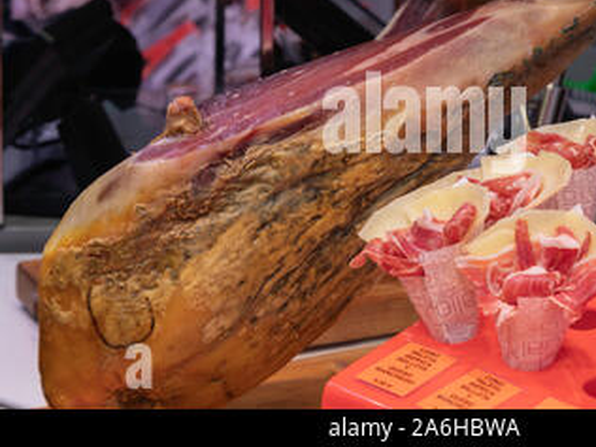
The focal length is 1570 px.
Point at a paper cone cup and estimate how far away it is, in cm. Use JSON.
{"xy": [444, 298], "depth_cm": 122.6}
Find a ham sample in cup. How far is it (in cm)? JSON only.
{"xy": [538, 280], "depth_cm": 116.4}
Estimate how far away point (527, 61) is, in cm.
146.1
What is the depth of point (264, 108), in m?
1.38
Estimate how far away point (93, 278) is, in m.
1.32
